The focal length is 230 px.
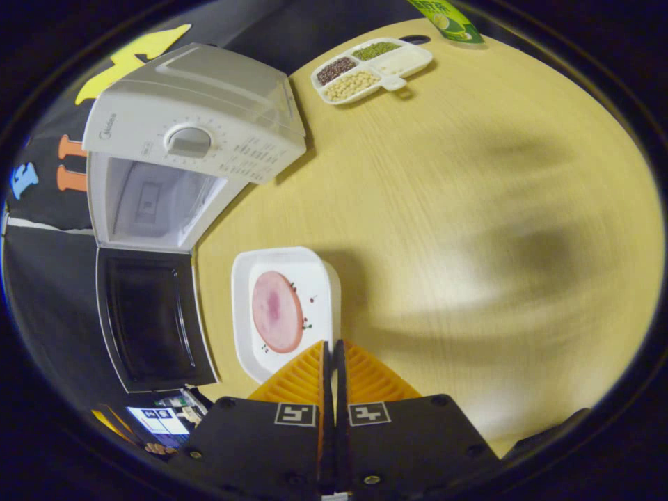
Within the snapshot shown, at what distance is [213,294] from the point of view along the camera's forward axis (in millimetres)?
380

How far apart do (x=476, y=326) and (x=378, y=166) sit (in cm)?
16.4

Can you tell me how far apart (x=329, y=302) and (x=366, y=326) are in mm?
62

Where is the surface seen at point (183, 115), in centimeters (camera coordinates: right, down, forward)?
(-11.5, -12.2, 11.2)

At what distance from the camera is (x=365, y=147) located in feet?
0.621

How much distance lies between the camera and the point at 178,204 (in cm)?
36.3

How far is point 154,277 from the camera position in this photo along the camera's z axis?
0.428m

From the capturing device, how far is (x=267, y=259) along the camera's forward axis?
0.214m

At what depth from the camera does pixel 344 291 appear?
19.5cm

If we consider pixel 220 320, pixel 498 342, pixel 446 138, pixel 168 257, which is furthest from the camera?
pixel 168 257

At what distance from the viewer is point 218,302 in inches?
14.46

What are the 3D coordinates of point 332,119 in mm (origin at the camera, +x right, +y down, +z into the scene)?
(1, -172, 217)

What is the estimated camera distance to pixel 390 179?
0.567ft

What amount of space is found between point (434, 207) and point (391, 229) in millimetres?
39

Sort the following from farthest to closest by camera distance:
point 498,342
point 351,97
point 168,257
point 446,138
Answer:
point 168,257 > point 351,97 > point 446,138 > point 498,342

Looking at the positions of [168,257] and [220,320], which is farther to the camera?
[168,257]

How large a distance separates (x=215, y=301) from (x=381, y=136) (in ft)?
1.344

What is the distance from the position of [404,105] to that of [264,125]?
0.135 m

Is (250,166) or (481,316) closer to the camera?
(481,316)

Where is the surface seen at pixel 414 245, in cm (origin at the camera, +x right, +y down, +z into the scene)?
(6.0, -0.4, 15.8)

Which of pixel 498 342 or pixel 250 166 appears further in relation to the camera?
pixel 250 166

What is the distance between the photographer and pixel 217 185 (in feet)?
0.974

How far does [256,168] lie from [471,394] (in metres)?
0.313
